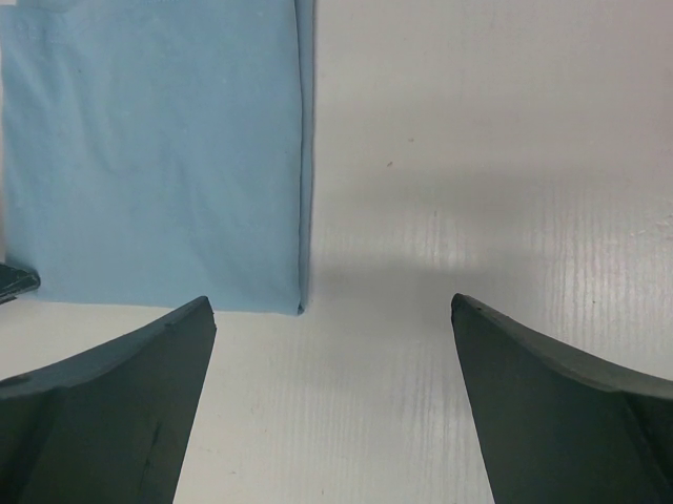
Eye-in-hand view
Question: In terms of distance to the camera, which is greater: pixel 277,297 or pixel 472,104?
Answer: pixel 277,297

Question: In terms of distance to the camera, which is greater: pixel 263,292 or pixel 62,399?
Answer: pixel 263,292

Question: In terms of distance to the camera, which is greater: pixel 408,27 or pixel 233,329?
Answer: pixel 233,329

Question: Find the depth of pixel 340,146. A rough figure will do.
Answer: 23 centimetres

